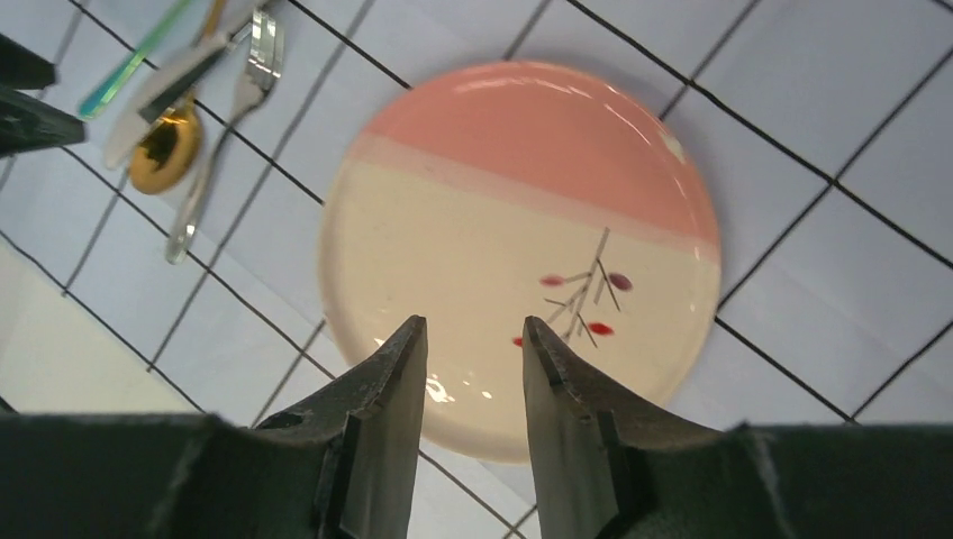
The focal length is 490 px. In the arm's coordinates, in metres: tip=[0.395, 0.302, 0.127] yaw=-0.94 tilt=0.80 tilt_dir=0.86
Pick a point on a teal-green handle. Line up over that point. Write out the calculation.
Teal-green handle: at (100, 96)
Spot straight below the gripper: (525, 277)
Gap right in the image ≈ -0.275 m
Gap up in the image ≈ 0.110 m
Image right, in the arm's axes = (cos(yaw), sin(yaw)) = (cos(-0.94), sin(-0.94)) = (0.590, -0.808)
Image up, in the arm's axes = (-sin(yaw), cos(yaw)) = (0.808, 0.590)
Move = gap right × image right + gap up × image up = -0.275 × (0.590, -0.808) + 0.110 × (0.808, 0.590) = (-0.073, 0.287) m
Target = tip + move = (0.395, 0.302) + (-0.073, 0.287) = (0.322, 0.589) m
Length of the move = √((-0.073)² + 0.287²) = 0.296 m
Lined up before moving (within 0.02 m)? 0.296 ≥ 0.02, so no
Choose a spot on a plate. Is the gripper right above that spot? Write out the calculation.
Plate: at (517, 207)
Spot straight below the gripper: (525, 277)
Gap right in the image ≈ -0.004 m
Gap up in the image ≈ 0.037 m
Image right, in the arm's axes = (cos(yaw), sin(yaw)) = (cos(-0.94), sin(-0.94)) = (0.590, -0.808)
Image up, in the arm's axes = (-sin(yaw), cos(yaw)) = (0.808, 0.590)
Move = gap right × image right + gap up × image up = -0.004 × (0.590, -0.808) + 0.037 × (0.808, 0.590) = (0.028, 0.025) m
Target = tip + move = (0.395, 0.302) + (0.028, 0.025) = (0.423, 0.327) m
Length of the move = √(0.028² + 0.025²) = 0.038 m
Lined up (within 0.02 m)? 0.038 ≥ 0.02, so no
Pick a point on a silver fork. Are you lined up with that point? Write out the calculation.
Silver fork: at (256, 81)
Spot straight below the gripper: (525, 277)
Gap right in the image ≈ -0.159 m
Gap up in the image ≈ 0.111 m
Image right, in the arm's axes = (cos(yaw), sin(yaw)) = (cos(-0.94), sin(-0.94)) = (0.590, -0.808)
Image up, in the arm's axes = (-sin(yaw), cos(yaw)) = (0.808, 0.590)
Move = gap right × image right + gap up × image up = -0.159 × (0.590, -0.808) + 0.111 × (0.808, 0.590) = (-0.004, 0.194) m
Target = tip + move = (0.395, 0.302) + (-0.004, 0.194) = (0.391, 0.496) m
Length of the move = √((-0.004)² + 0.194²) = 0.194 m
Lined up (within 0.02 m)? 0.194 ≥ 0.02, so no
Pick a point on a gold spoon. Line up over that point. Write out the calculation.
Gold spoon: at (166, 151)
Spot straight below the gripper: (525, 277)
Gap right in the image ≈ -0.212 m
Gap up in the image ≈ 0.071 m
Image right, in the arm's axes = (cos(yaw), sin(yaw)) = (cos(-0.94), sin(-0.94)) = (0.590, -0.808)
Image up, in the arm's axes = (-sin(yaw), cos(yaw)) = (0.808, 0.590)
Move = gap right × image right + gap up × image up = -0.212 × (0.590, -0.808) + 0.071 × (0.808, 0.590) = (-0.068, 0.213) m
Target = tip + move = (0.395, 0.302) + (-0.068, 0.213) = (0.327, 0.515) m
Length of the move = √((-0.068)² + 0.213²) = 0.224 m
Lined up before moving (within 0.02 m)? 0.224 ≥ 0.02, so no
